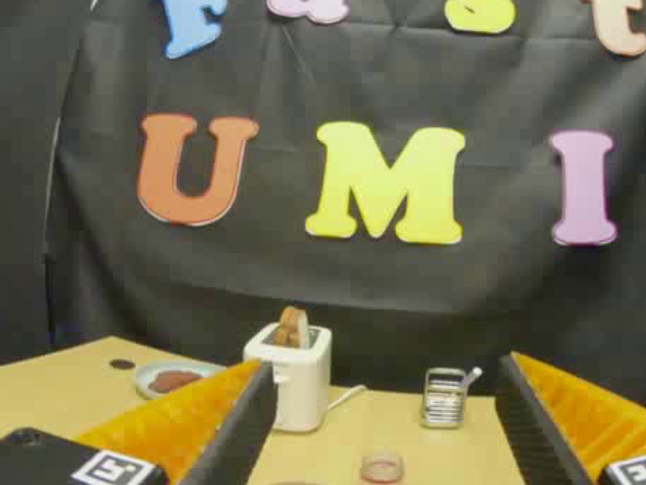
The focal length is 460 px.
Find a white toaster. Give the pixel, then the depth in mm. If it isn't there, say not visible. -> x=293, y=375, 673 millimetres
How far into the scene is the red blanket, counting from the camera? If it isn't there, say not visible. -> not visible
Where along the depth axis is the point at x=421, y=127, counting from the camera? -> 1030 millimetres
